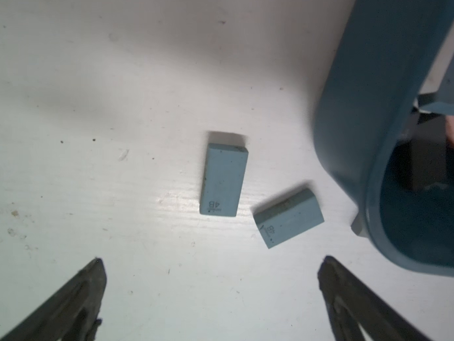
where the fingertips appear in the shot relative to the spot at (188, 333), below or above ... Above.
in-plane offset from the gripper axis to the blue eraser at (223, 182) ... Right 0.6 centimeters and up 0.6 centimeters.
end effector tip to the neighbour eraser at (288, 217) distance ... 7.6 centimeters.
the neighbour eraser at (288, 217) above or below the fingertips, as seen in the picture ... Above.
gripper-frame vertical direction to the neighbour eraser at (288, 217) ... Down.
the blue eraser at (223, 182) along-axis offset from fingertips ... 5.0 centimeters.
